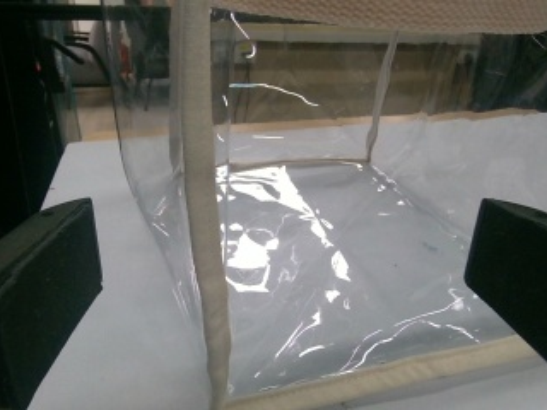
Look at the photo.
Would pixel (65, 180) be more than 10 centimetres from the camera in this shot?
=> yes
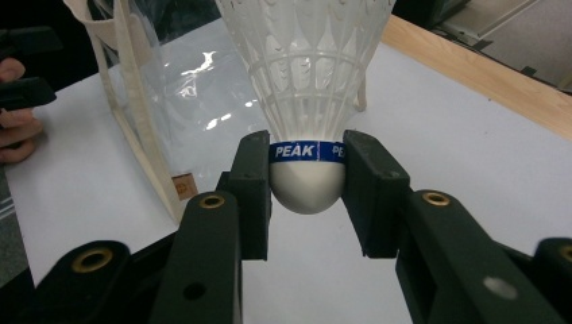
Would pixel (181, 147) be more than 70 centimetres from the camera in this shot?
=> no
